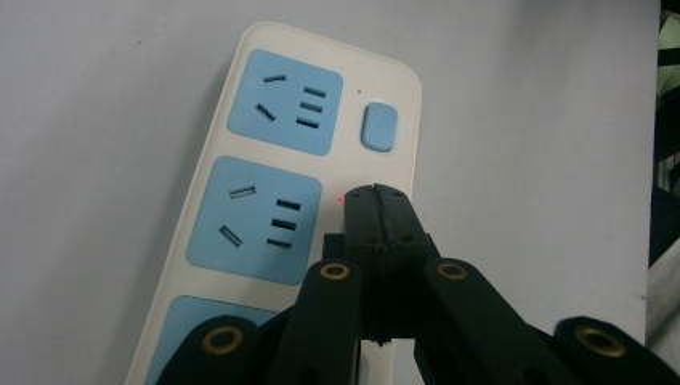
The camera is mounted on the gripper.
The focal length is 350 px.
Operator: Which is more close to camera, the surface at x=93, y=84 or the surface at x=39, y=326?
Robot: the surface at x=39, y=326
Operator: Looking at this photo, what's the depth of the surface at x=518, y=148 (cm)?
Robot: 17.4 centimeters
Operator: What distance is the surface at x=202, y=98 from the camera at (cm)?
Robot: 14.5 centimeters
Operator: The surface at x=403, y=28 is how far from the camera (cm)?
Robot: 18.0 centimeters
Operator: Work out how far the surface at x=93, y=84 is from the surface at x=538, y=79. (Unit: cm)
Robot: 21.5 centimeters
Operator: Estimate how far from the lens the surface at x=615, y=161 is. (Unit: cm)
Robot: 18.7 centimeters
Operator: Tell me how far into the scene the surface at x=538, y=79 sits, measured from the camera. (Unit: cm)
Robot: 19.1 centimeters
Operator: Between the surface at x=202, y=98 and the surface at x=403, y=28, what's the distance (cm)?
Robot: 10.7 centimeters
